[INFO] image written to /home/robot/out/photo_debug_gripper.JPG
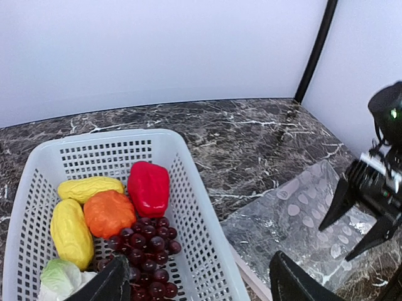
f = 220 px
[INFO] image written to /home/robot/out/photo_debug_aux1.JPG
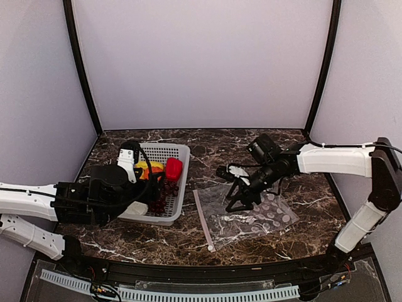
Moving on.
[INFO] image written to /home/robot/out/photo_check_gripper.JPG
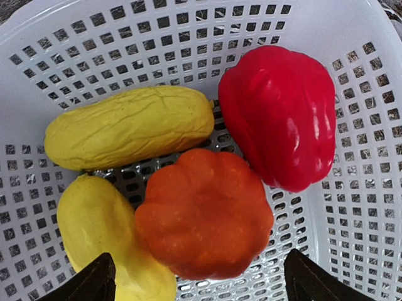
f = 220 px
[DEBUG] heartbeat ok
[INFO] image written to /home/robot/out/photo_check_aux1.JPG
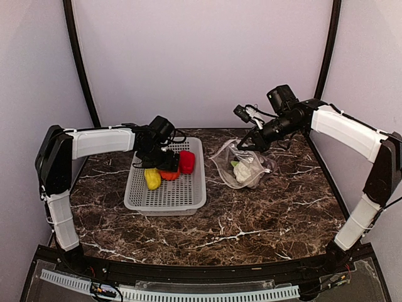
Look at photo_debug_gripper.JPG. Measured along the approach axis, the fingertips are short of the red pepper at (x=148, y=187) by 210 mm.
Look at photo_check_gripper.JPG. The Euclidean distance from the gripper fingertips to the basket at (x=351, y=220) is 120 mm.
